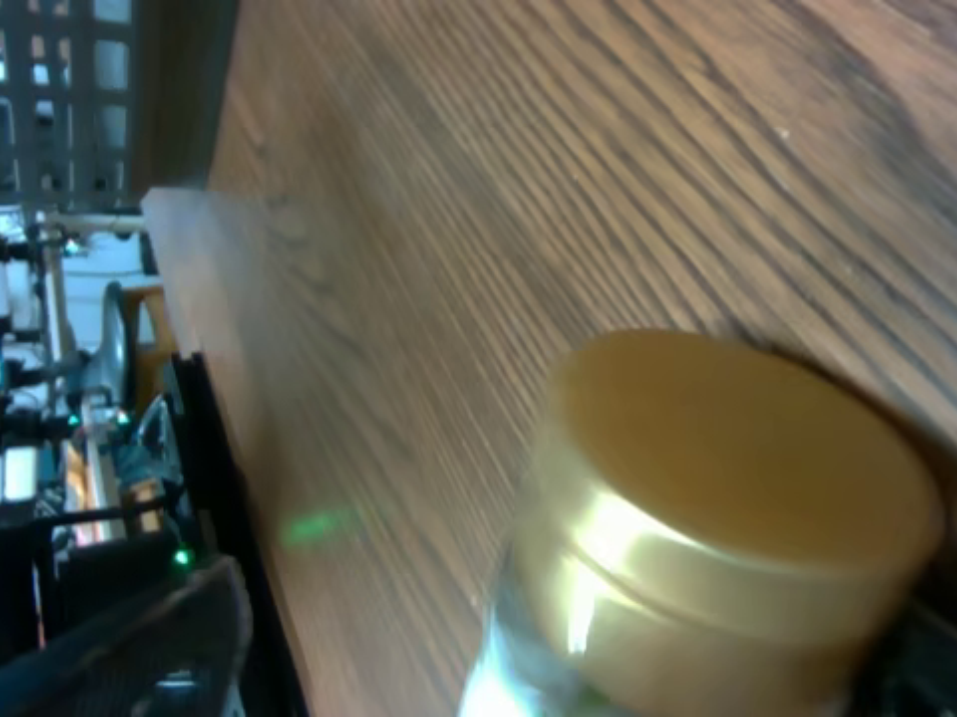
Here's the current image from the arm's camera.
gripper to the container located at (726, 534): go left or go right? Right.
